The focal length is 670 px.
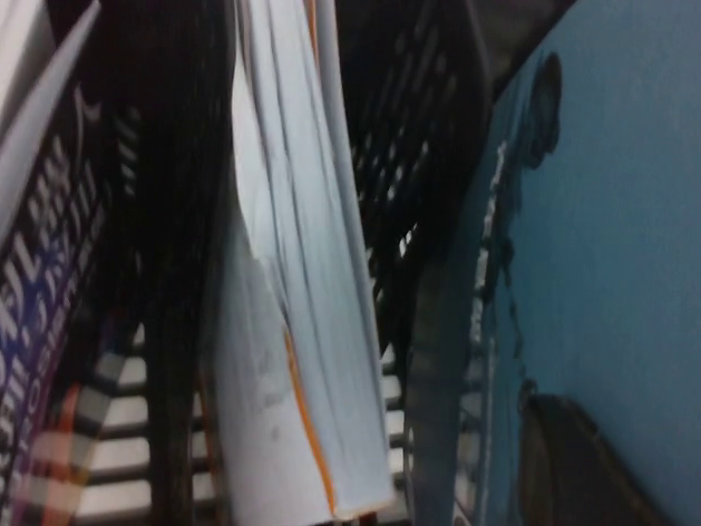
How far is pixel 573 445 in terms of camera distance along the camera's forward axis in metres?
0.092

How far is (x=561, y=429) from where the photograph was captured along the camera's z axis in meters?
0.096

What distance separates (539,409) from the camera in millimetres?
104

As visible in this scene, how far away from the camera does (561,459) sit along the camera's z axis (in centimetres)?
8.9
